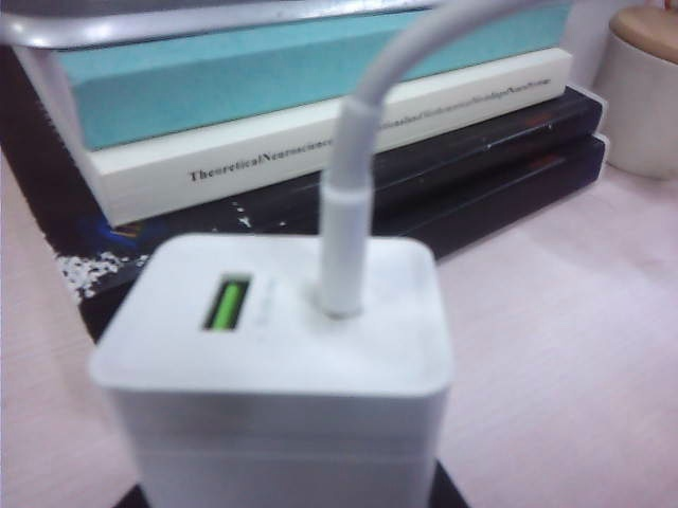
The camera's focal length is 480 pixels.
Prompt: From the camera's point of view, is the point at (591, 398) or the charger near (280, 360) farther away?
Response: the point at (591, 398)

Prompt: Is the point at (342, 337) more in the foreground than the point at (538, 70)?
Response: yes

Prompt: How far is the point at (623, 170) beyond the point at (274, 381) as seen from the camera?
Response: 255 mm

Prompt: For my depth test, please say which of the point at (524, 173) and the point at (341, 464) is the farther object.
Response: the point at (524, 173)

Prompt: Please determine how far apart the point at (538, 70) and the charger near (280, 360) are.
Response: 254 mm

